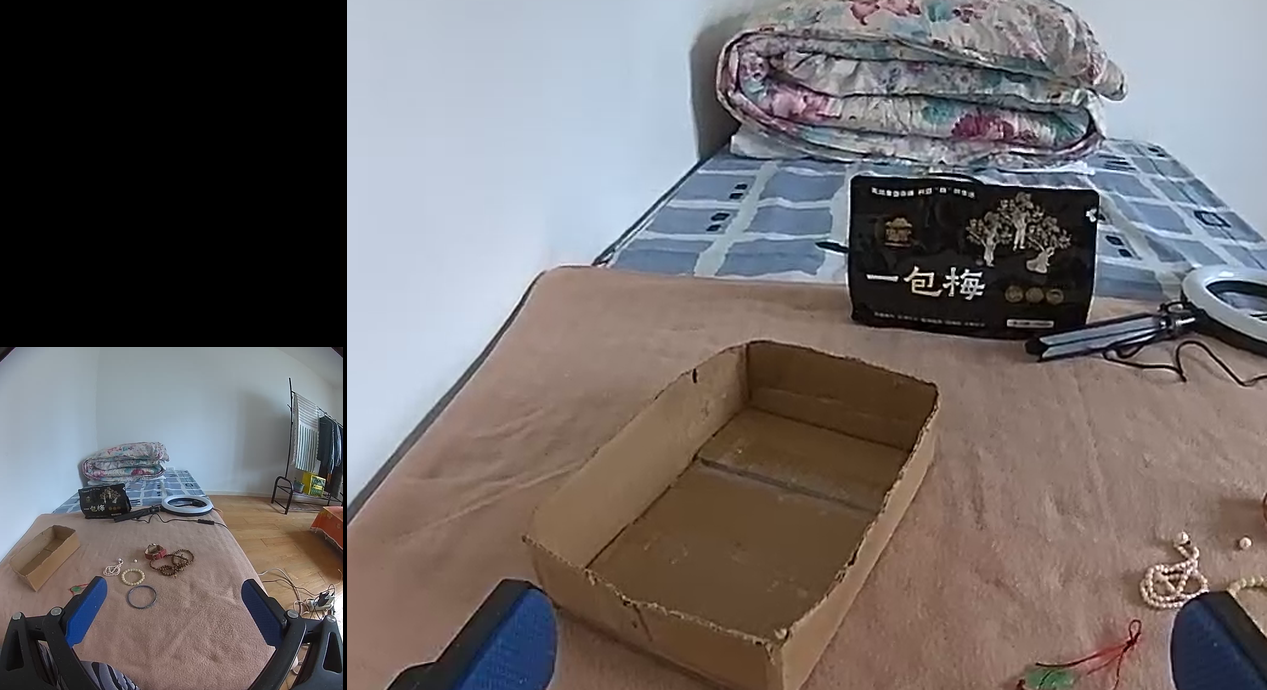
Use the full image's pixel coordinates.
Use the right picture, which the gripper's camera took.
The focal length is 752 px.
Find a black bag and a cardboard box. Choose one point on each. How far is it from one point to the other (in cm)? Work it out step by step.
Black bag: pixel (974, 267), depth ~ 70.1 cm
Cardboard box: pixel (732, 511), depth ~ 49.0 cm
Difference across the image ~ 27.4 cm
Depth difference = 70.1 - 49.0 = 21.1 cm
Straight-line distance = sqrt(difference across the image**2 + depth difference**2) = sqrt(27.4**2 + 21.1**2) = 34.6 cm
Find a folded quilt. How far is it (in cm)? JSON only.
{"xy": [915, 80], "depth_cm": 128.6}
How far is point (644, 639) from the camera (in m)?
0.366
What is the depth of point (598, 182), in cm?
92.3
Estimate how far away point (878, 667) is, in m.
0.391
